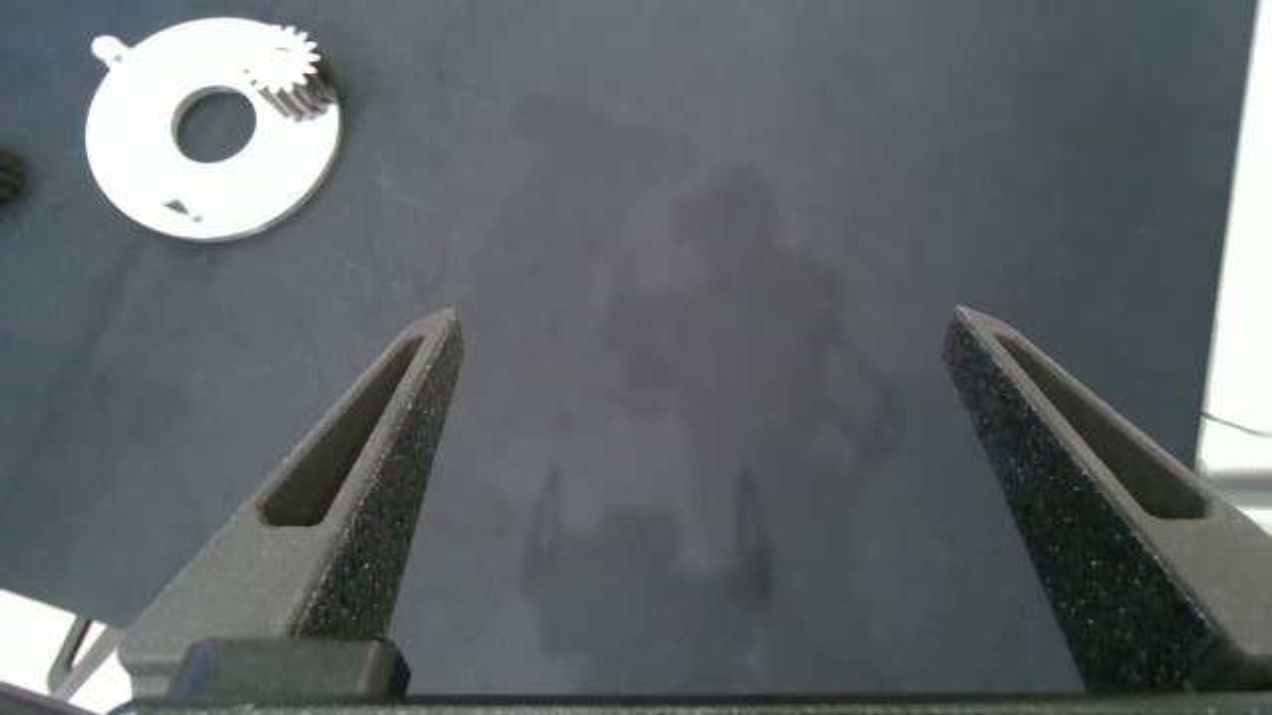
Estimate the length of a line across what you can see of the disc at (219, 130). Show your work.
True size ≈ 14.4 cm
Edge pixels: (86, 130), (340, 130)
Apparent size = 340 - 86 = 254 px
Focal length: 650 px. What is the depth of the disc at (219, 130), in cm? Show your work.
Depth = focal length * true size / apparent size = 650 * 14.4 / 254 = 36.9 cm
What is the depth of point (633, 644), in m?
0.332
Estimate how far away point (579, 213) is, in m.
0.377
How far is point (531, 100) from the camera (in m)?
0.390
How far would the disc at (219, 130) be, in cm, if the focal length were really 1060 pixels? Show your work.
Depth = focal length * true size / apparent size = 1060 * 14.4 / 254 = 60.1 cm
